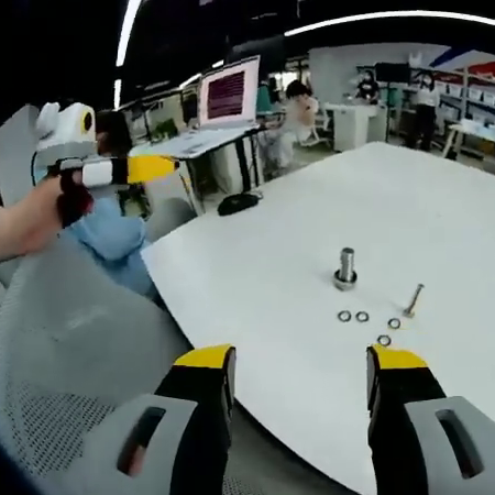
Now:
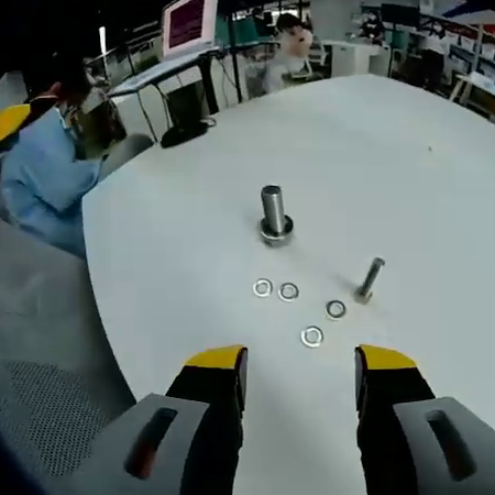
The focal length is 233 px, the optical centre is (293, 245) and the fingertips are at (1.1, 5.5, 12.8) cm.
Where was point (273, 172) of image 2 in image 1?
[326, 234]
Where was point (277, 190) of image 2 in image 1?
[352, 251]
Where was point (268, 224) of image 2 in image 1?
[343, 275]
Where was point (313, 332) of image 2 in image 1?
[383, 339]
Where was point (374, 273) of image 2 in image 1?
[417, 295]
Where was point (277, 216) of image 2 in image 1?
[349, 269]
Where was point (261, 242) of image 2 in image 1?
[334, 288]
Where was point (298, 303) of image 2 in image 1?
[369, 323]
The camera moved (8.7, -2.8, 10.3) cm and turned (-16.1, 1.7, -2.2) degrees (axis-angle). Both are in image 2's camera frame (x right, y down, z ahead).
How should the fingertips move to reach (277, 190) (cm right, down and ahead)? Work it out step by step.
In image 1: (352, 251)
Lens distortion: small
Corrected for the turn = (352, 251) rotated by (16.1, -1.7, 2.2) degrees = (347, 187)
Disparity in x = 347 - 277 = 70 px
Pixels from centre = 347 - 293 = 54 px
Depth = (focal length * move right - pixels from centre * move ahead) / disparity = (233 * 8.7 - 54 * 10.3) / 70 = (2027.1 - 556.2) / 70 = 1470.9 / 70 = 21.0 cm
Right of the camera = (x - centre x) * depth / focal length = (277 - 293) * 21.0 / 233 = -1.4 cm
Down from the camera = (y - centre y) * depth / focal length = (190 - 245) * 21.0 / 233 = -5.0 cm
Offset = (right, down, depth) - fingertips = (-1.4, -5.0, 21.0) - (1.1, 5.5, 12.8) = (-2.5, -10.5, 8.2) cm
Between the fingers? no
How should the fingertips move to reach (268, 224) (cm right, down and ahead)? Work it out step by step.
In image 1: (343, 275)
Lens distortion: small
Corrected for the turn = (343, 275) rotated by (16.1, -1.7, 2.2) degrees = (336, 211)
Disparity in x = 336 - 268 = 68 px
Pixels from centre = 336 - 293 = 43 px
Depth = (focal length * move right - pixels from centre * move ahead) / disparity = (233 * 8.7 - 43 * 10.3) / 68 = (2027.1 - 442.9) / 68 = 1584.2 / 68 = 23.3 cm
Right of the camera = (x - centre x) * depth / focal length = (268 - 293) * 23.3 / 233 = -2.5 cm
Down from the camera = (y - centre y) * depth / focal length = (224 - 245) * 23.3 / 233 = -2.1 cm
Offset = (right, down, depth) - fingertips = (-2.5, -2.1, 23.3) - (1.1, 5.5, 12.8) = (-3.6, -7.6, 10.5) cm
Between the fingers? no
